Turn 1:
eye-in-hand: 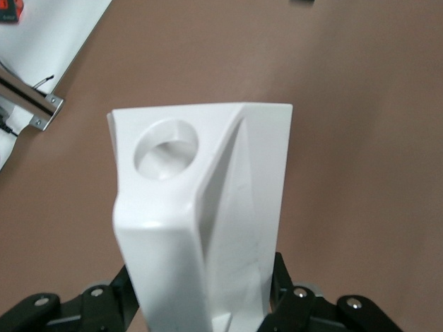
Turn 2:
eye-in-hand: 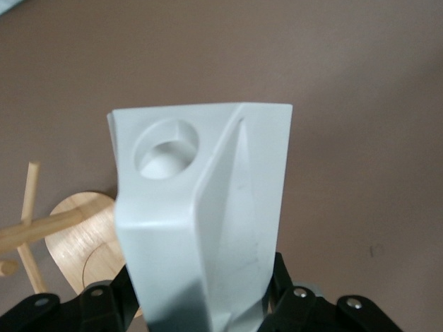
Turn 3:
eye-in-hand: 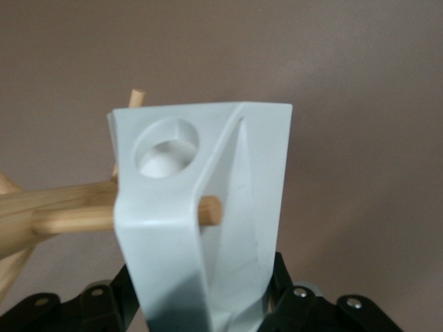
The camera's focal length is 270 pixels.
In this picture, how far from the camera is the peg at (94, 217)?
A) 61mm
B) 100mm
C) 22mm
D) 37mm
B
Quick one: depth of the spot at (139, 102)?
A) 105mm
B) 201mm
B
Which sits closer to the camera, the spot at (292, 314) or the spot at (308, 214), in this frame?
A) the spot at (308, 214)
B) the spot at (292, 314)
B
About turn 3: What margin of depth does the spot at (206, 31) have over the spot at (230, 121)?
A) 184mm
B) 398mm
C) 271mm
C
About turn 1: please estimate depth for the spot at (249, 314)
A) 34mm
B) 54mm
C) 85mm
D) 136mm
D
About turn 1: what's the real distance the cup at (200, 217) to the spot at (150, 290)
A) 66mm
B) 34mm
B
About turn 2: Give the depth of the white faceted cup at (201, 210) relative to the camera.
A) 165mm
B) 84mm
B
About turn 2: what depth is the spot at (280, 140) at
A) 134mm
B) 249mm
A
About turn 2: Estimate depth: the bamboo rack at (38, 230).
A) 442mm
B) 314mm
B
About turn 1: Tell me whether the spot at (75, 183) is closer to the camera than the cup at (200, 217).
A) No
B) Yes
A
